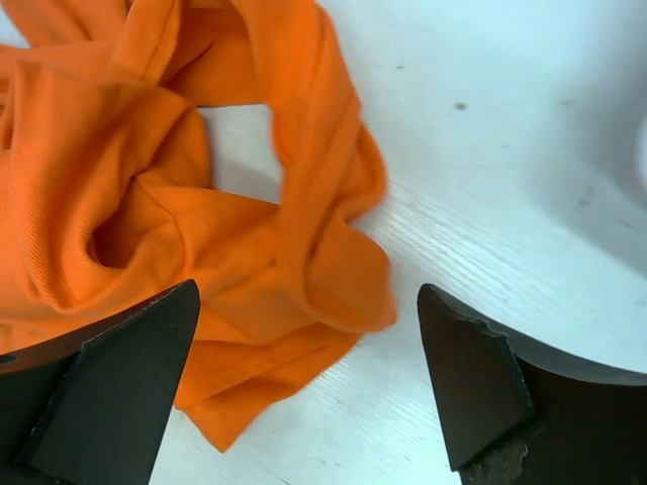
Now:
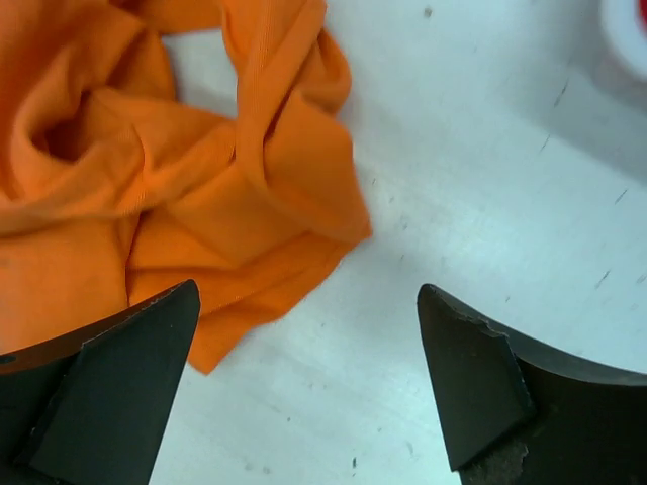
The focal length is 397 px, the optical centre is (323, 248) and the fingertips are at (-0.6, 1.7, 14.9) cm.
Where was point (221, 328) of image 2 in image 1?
[241, 403]
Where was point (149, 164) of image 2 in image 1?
[190, 260]
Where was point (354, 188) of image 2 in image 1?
[385, 293]
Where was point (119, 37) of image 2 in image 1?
[164, 118]
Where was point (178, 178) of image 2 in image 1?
[218, 276]
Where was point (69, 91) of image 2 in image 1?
[118, 185]
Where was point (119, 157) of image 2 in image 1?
[163, 256]
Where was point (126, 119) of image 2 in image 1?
[169, 210]
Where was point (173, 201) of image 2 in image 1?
[212, 296]
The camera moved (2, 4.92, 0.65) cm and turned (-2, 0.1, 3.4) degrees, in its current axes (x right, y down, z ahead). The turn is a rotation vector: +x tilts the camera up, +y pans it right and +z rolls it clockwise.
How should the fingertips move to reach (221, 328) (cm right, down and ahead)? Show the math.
Match in image 1: (241, 403)
Lens distortion: small
With the camera's turn undone = (241, 403) rotated by (2, -0.1, -3.4) degrees = (250, 392)
Shift in y = 392 - 328 = 64 px
Pixels from centre = 392 - 248 = 144 px
Depth = (focal length × move down - pixels from centre × move ahead) / shift = (397 × 4.92 - 144 × 0.65) / 64 = (1953.24 - 93.6) / 64 = 1859.64 / 64 = 29.1 cm
Right of the camera = (x - centre x) × depth / focal length = (221 - 323) × 29.1 / 397 = -7.5 cm
Down from the camera = (y - centre y) × depth / focal length = (328 - 248) × 29.1 / 397 = 5.9 cm
Offset = (right, down, depth) - fingertips = (-7.5, 5.9, 29.1) - (-0.6, 1.7, 14.9) = (-6.9, 4.2, 14.2) cm
Would closing now pinch that exact spot? no
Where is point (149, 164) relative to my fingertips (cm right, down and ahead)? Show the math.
Match in image 1: (190, 260)
Lens distortion: small
With the camera's turn undone = (190, 260) rotated by (2, -0.1, -3.4) degrees = (190, 254)
Shift in y = 254 - 164 = 90 px
Pixels from centre = 254 - 248 = 6 px
Depth = (focal length × move down - pixels from centre × move ahead) / shift = (397 × 4.92 - 6 × 0.65) / 90 = (1953.24 - 3.9) / 90 = 1949.34 / 90 = 21.7 cm
Right of the camera = (x - centre x) × depth / focal length = (149 - 323) × 21.7 / 397 = -9.5 cm
Down from the camera = (y - centre y) × depth / focal length = (164 - 248) × 21.7 / 397 = -4.6 cm
Offset = (right, down, depth) - fingertips = (-9.5, -4.6, 21.7) - (-0.6, 1.7, 14.9) = (-8.9, -6.3, 6.8) cm
Would closing now pinch that exact spot? no
